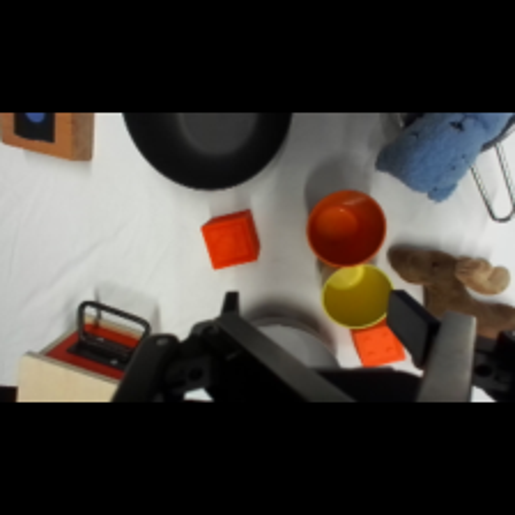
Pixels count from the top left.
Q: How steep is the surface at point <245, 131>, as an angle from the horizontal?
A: 4 deg
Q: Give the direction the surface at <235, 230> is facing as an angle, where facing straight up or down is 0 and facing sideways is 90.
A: 3 deg
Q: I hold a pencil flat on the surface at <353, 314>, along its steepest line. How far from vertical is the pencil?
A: 14 deg
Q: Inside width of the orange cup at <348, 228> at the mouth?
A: 7.3 cm
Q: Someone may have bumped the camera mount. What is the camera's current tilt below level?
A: 72 deg
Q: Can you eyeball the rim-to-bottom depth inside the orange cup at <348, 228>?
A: 7.9 cm
